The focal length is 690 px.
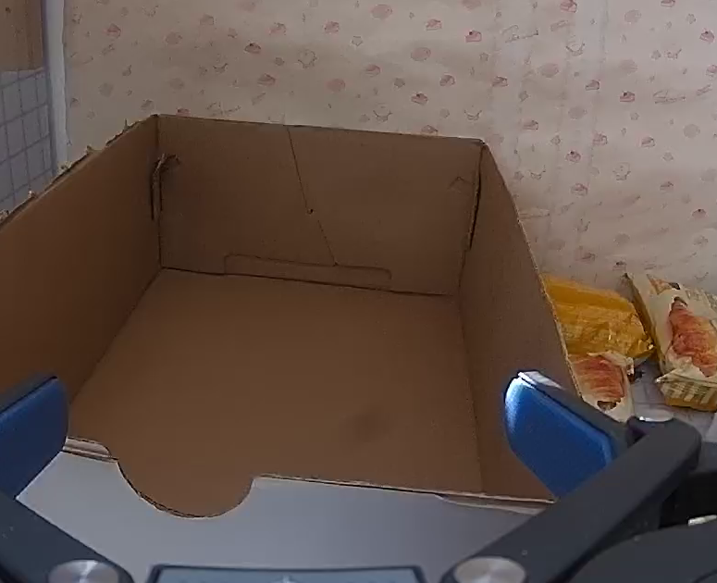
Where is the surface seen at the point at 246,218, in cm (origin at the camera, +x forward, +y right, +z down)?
(46.8, -7.7, -5.0)

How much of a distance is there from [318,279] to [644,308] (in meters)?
0.226

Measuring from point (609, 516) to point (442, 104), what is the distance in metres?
0.380

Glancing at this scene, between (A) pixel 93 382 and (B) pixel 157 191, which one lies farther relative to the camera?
(B) pixel 157 191

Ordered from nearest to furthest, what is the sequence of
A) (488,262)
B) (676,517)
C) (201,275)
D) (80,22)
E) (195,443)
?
1. (676,517)
2. (195,443)
3. (488,262)
4. (80,22)
5. (201,275)

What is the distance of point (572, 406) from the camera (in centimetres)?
12.0

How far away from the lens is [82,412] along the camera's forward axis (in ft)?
1.139

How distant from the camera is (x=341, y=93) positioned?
42.8cm

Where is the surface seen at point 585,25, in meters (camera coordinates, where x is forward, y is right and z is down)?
(0.389, 0.144, -0.160)

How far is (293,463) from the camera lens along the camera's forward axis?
13.36 inches

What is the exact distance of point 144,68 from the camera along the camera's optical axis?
42.9 cm

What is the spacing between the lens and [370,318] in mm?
454

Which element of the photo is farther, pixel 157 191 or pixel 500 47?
pixel 157 191

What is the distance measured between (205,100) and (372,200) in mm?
129

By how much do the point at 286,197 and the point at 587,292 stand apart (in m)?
0.208

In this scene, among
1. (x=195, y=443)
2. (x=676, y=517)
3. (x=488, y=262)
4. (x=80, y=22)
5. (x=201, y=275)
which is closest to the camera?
(x=676, y=517)

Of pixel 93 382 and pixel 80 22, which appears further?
pixel 80 22

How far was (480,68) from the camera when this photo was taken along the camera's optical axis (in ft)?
1.339

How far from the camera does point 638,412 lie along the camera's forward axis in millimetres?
390

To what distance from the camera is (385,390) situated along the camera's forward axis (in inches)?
15.53

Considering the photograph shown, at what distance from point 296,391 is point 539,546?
32.3 centimetres

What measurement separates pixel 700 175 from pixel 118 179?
1.248 feet

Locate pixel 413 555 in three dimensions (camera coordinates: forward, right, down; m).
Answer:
(0.167, 0.015, 0.068)
